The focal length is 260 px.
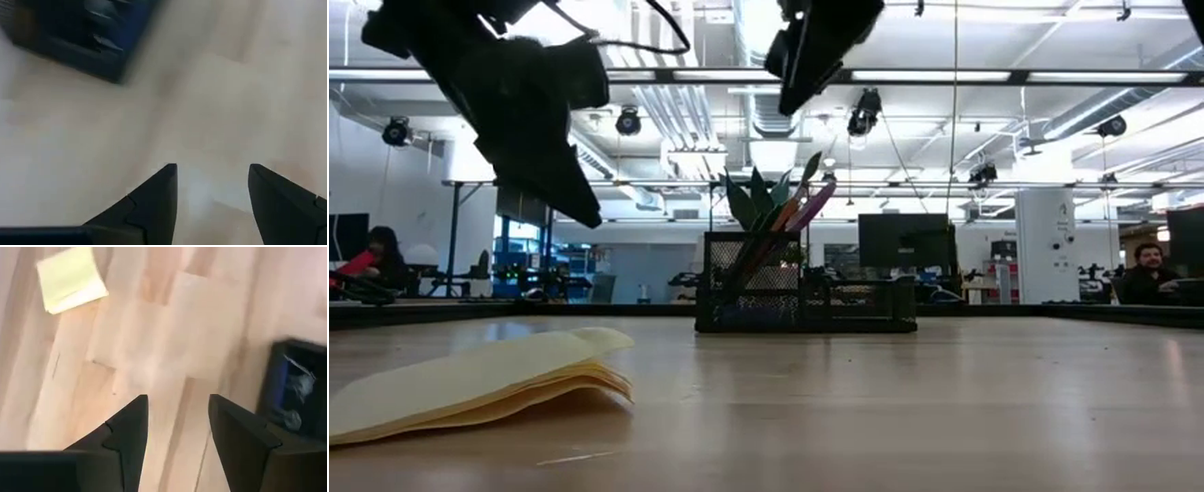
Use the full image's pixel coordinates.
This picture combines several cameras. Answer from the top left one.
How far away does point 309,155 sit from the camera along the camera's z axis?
0.767 feet

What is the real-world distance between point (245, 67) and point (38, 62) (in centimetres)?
20.3

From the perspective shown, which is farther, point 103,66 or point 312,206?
point 103,66

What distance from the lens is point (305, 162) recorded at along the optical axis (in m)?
0.23

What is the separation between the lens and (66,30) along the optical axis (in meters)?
0.23

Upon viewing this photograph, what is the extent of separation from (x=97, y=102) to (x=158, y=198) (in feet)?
0.59

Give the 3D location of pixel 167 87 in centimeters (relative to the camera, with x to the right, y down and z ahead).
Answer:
(0.5, -3.3, 25.0)

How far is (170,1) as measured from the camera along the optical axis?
292mm

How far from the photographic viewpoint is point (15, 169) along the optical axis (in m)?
0.21

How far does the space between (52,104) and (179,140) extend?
115mm

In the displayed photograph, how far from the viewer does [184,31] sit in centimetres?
27.9

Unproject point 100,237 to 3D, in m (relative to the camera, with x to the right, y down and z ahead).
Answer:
(-0.009, 0.016, 0.036)

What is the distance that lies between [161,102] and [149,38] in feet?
0.23

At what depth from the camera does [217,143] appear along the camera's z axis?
0.23m

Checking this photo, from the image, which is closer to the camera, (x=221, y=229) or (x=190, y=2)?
(x=221, y=229)

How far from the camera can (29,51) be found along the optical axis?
25.3 cm

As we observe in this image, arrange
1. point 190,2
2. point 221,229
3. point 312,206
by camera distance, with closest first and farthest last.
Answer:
point 312,206
point 221,229
point 190,2
